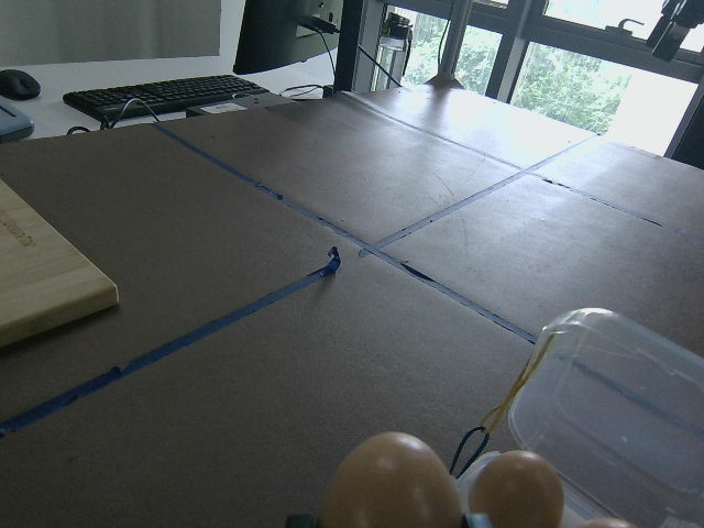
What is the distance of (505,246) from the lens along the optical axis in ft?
1.901

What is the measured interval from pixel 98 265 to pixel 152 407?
167mm

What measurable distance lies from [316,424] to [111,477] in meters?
0.120

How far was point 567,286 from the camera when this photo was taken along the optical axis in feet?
1.729

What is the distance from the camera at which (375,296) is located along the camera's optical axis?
455 millimetres

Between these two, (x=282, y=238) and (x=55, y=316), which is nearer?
(x=55, y=316)

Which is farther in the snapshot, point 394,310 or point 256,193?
point 256,193

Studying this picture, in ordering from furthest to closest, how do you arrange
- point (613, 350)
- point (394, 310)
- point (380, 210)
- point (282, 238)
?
point (380, 210) → point (282, 238) → point (394, 310) → point (613, 350)

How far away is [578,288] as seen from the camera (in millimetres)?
529

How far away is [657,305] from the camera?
0.526 m

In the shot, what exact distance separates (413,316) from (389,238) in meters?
0.133

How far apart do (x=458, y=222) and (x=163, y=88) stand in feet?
2.651

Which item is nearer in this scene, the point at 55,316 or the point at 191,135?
the point at 55,316

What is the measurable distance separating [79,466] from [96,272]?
0.165 meters

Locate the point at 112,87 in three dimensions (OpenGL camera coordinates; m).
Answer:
(-0.519, 0.388, -1.107)

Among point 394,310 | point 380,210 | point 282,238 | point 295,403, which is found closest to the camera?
point 295,403

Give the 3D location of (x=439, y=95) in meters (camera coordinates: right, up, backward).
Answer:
(0.196, 0.383, -1.142)

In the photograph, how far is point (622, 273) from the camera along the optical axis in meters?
0.574

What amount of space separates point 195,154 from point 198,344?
1.165 ft

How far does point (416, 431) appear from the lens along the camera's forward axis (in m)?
0.336

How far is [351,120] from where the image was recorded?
0.879 metres

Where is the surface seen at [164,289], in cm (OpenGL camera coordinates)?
(-15.2, -1.9, -41.5)

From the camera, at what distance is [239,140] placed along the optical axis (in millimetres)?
714
